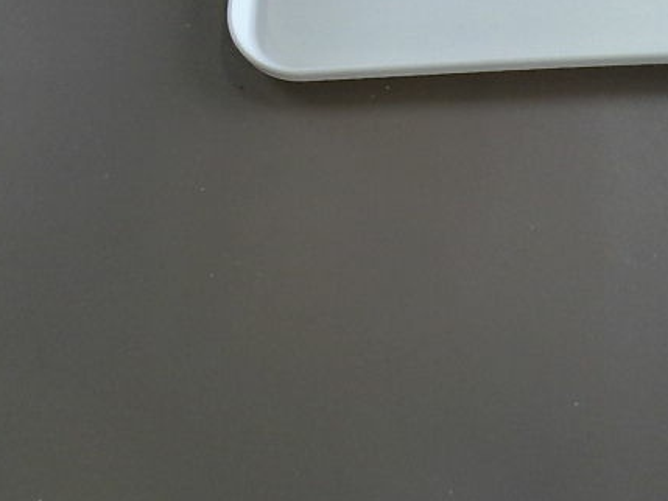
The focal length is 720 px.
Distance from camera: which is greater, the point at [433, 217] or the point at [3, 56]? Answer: the point at [3, 56]
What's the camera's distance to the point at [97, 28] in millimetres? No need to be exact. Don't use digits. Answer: three hundred forty-four millimetres
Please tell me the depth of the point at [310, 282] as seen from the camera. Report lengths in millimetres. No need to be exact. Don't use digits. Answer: two hundred eighty-nine millimetres
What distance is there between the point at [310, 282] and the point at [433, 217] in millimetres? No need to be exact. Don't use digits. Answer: fifty-six millimetres
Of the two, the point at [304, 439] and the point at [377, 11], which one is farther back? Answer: the point at [377, 11]
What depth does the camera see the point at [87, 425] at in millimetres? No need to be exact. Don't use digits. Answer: two hundred eighty-three millimetres
